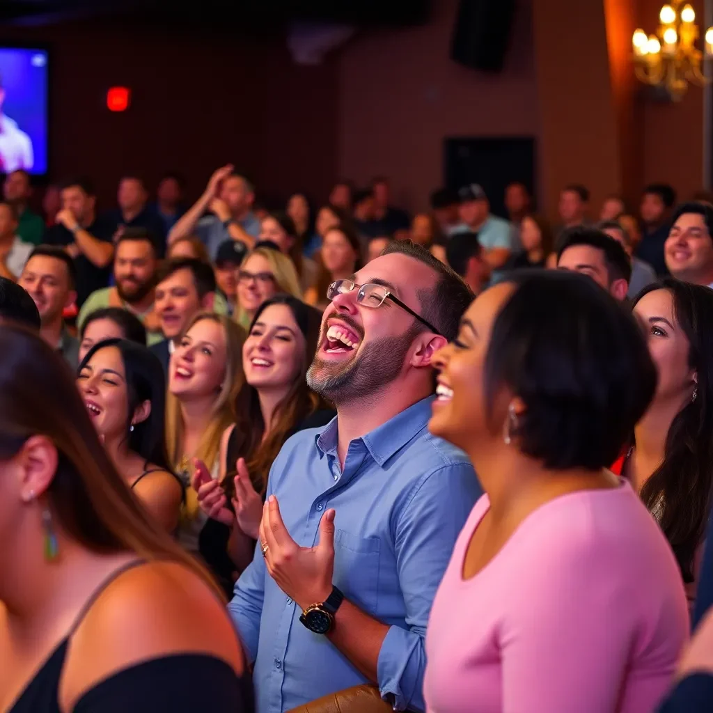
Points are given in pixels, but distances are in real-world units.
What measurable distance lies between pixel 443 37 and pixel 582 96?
2.21m

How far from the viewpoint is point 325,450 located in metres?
2.18

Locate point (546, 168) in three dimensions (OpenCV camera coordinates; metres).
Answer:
(1.69, -1.68, 10.02)

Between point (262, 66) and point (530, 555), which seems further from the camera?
point (262, 66)

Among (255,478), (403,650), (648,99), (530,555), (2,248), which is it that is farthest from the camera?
(648,99)

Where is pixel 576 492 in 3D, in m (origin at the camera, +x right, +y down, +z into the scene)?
(0.26, 0.16, 1.33)

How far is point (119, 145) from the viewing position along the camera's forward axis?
37.6ft

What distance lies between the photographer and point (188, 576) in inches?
47.4

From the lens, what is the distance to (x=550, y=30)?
31.2ft

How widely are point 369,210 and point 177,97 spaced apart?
291 centimetres

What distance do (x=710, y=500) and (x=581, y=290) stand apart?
1030mm

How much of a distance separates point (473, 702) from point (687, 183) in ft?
32.5

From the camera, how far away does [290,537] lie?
1891 millimetres

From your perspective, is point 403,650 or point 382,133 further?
point 382,133

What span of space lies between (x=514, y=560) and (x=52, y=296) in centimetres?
363

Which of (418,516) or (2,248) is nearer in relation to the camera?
(418,516)

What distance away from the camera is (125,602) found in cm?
114

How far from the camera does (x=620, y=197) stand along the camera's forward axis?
8.70 m

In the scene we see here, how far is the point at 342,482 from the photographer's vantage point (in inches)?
81.3

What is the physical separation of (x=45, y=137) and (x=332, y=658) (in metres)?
9.72

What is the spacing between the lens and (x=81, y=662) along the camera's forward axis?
113 cm

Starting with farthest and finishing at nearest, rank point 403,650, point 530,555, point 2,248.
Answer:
1. point 2,248
2. point 403,650
3. point 530,555

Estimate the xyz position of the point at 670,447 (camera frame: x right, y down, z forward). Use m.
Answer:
(0.66, 0.19, 2.36)
